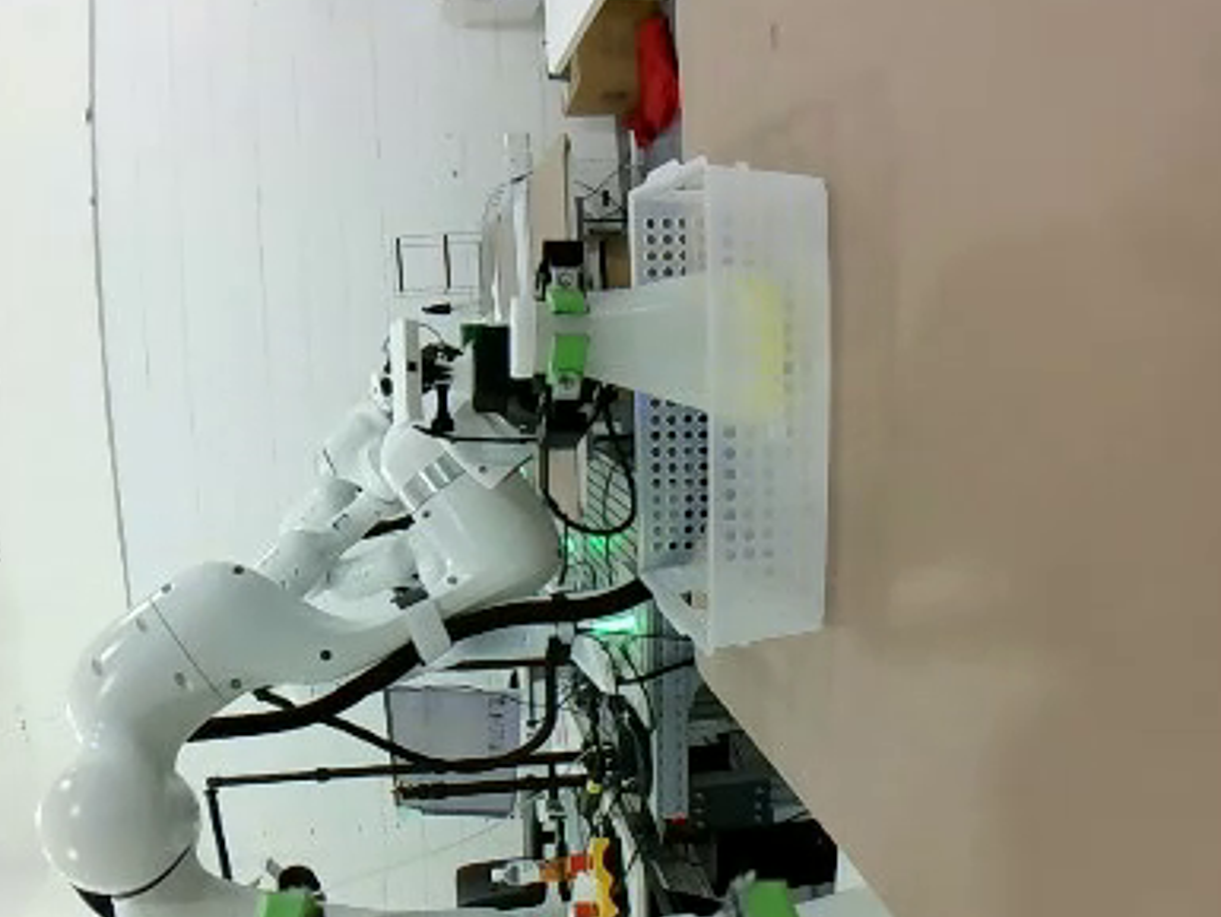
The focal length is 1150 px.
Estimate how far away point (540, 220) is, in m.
1.782
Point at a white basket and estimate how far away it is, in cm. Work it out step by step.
Position in the image: (731, 433)
Endpoints: (713, 166), (713, 648)
Span in pixels = 648 - 166 = 482 px
Actual span ≈ 28.2 cm
Distance = focal length × actual span / span in pixels = 1150 × 28.2 / 482 = 67.3 cm
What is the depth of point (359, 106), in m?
3.911
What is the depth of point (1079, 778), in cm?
39.7
